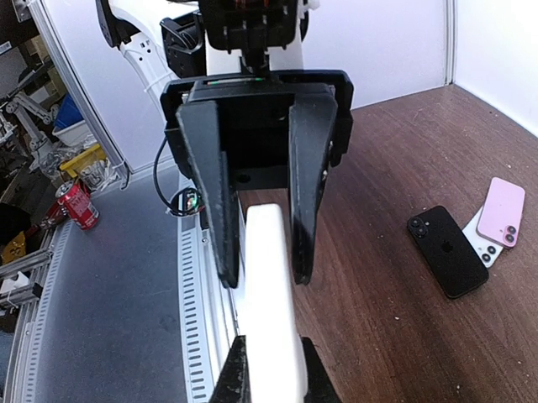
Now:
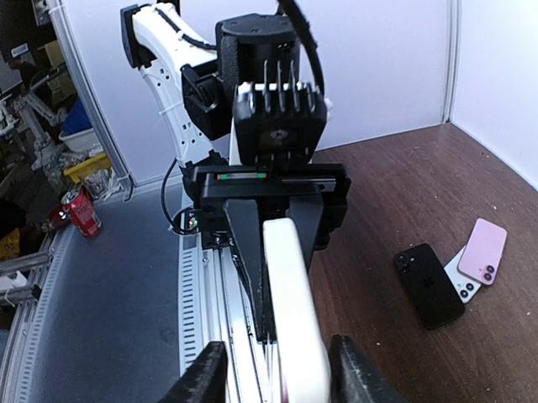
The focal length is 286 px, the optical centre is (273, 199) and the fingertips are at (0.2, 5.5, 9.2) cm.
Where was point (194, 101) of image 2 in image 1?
[177, 49]
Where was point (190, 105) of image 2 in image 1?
[173, 55]
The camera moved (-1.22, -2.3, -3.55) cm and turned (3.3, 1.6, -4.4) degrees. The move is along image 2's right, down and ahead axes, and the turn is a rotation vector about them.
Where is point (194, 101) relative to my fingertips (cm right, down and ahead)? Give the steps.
Same point in image 1: (177, 49)
Lens distortion: too large to triangulate
Depth by eye ~ 26.1 cm
Right of the camera ~ -7.7 cm
Down from the camera ~ -9.7 cm
From the fingertips = (right, down, depth) - fingertips = (-7.7, -9.7, 26.1) - (0.2, 5.5, 9.2) = (-7.9, -15.2, 16.9) cm
Between the fingers? no
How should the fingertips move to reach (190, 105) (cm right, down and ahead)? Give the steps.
Same point in image 1: (173, 55)
Lens distortion: too large to triangulate
Depth by eye ~ 27.1 cm
Right of the camera ~ -8.4 cm
Down from the camera ~ -9.6 cm
From the fingertips = (right, down, depth) - fingertips = (-8.4, -9.6, 27.1) - (0.2, 5.5, 9.2) = (-8.6, -15.1, 17.9) cm
Between the fingers? no
